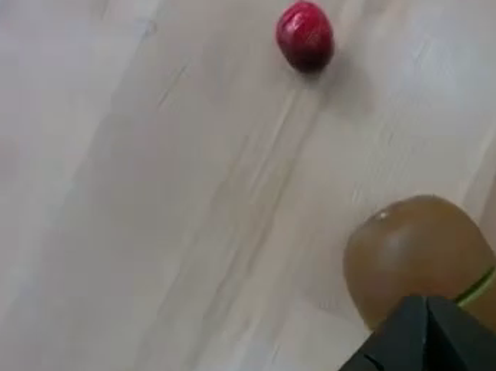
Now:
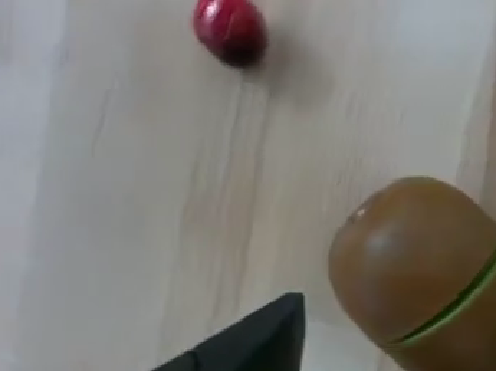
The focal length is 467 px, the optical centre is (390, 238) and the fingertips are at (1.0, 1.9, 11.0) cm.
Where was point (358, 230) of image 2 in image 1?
[378, 229]
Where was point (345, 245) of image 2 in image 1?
[365, 239]
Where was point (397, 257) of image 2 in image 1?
[406, 259]
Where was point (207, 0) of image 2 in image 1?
[294, 13]
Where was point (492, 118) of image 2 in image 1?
out of view
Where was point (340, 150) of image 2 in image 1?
[367, 164]
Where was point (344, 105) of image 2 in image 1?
[380, 126]
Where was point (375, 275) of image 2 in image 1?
[386, 270]
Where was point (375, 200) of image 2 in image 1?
[396, 207]
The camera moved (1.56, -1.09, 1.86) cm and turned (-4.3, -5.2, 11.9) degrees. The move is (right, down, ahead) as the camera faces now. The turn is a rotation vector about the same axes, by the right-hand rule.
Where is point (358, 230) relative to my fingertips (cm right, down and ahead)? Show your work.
In image 1: (378, 229)
Lens distortion: small
Without the rotation = (378, 229) rotated by (4.3, 5.2, -11.9) degrees = (415, 192)
Parallax in x = 415 - 358 = 57 px
Pixels from centre = 415 - 390 = 25 px
Depth = (focal length × move right - pixels from centre × move ahead) / parallax = (467 × 1.56 - 25 × 1.86) / 57 = (728.52 - 46.5) / 57 = 682.02 / 57 = 12.0 cm
Right of the camera = (x - centre x) × depth / focal length = (358 - 390) × 12.0 / 467 = -0.8 cm
Down from the camera = (y - centre y) × depth / focal length = (230 - 238) × 12.0 / 467 = -0.2 cm
From the fingertips = (right, down, depth) - fingertips = (-0.8, -0.2, 12.0) - (1.0, 1.9, 11.0) = (-1.8, -2.1, 1.0) cm
Between the fingers? no
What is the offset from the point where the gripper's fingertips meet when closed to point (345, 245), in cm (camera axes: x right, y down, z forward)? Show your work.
In image 1: (365, 239)
Lens distortion: small
Without the rotation = (365, 239) rotated by (4.3, 5.2, -11.9) degrees = (404, 205)
Parallax in x = 404 - 345 = 59 px
Pixels from centre = 404 - 390 = 14 px
Depth = (focal length × move right - pixels from centre × move ahead) / parallax = (467 × 1.56 - 14 × 1.86) / 59 = (728.52 - 26.04) / 59 = 702.48 / 59 = 11.9 cm
Right of the camera = (x - centre x) × depth / focal length = (345 - 390) × 11.9 / 467 = -1.1 cm
Down from the camera = (y - centre y) × depth / focal length = (245 - 238) × 11.9 / 467 = 0.2 cm
From the fingertips = (right, down, depth) - fingertips = (-1.1, 0.2, 11.9) - (1.0, 1.9, 11.0) = (-2.1, -1.7, 0.9) cm
Between the fingers? maybe
